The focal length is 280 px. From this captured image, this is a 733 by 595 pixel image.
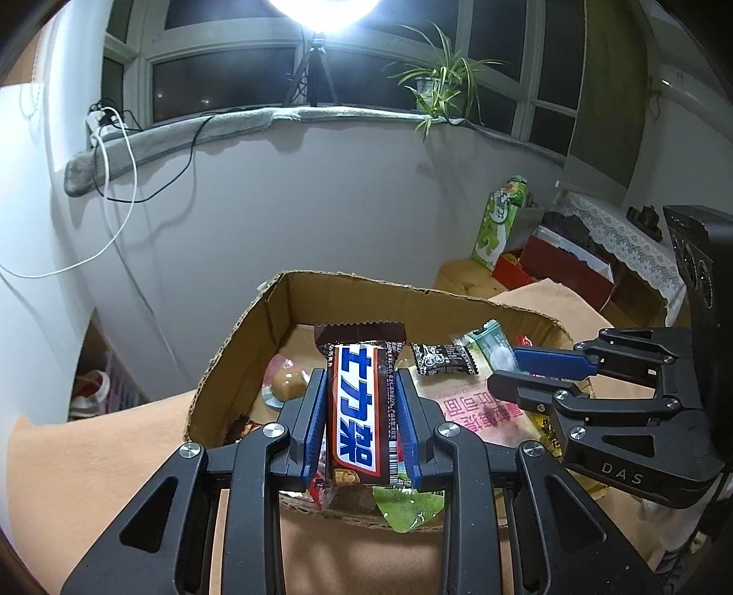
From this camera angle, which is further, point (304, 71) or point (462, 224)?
point (462, 224)

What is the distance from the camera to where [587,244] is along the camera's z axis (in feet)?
2.616

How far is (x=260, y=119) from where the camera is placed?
1.297 feet

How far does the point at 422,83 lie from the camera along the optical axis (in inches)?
21.34

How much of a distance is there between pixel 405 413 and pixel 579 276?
2.670 feet

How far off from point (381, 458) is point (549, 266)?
80.9 centimetres

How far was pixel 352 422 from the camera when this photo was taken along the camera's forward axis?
0.327 ft

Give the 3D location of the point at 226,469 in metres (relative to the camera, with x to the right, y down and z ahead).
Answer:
(-0.039, 0.047, 0.064)

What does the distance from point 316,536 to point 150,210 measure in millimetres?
553

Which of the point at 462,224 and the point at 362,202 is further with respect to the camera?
the point at 462,224

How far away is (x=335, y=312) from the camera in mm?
249

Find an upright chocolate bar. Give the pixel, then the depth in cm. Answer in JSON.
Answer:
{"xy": [362, 412], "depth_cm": 10.1}

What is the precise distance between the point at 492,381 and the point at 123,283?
656 millimetres

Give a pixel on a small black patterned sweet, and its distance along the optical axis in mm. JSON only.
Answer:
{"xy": [442, 359], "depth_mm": 189}

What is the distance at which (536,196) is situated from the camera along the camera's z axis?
882mm

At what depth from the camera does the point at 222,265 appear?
0.539 metres

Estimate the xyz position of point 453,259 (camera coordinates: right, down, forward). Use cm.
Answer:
(30.0, -14.5, 88.3)

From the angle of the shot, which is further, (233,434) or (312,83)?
(312,83)

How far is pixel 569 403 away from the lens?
3.71 inches
